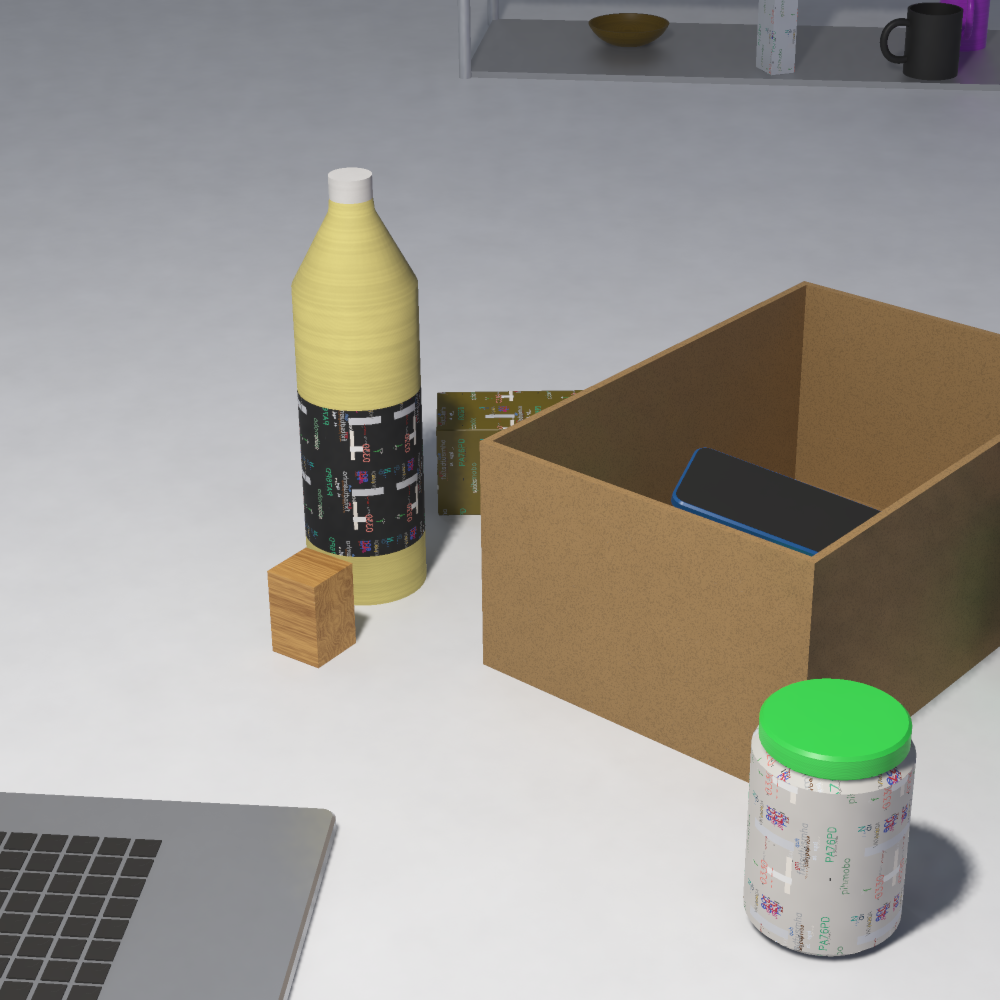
What is the distance between the block at column 312, row 607 and the bottle at column 361, row 396, measured point to point? Around 15 cm.
Work out which of the jar at column 828, row 816 and the phone at column 765, row 503 is closer to the camera. The jar.
Determine the distance from the phone at column 765, row 503 to the jar at column 828, row 816. Around 37 cm.
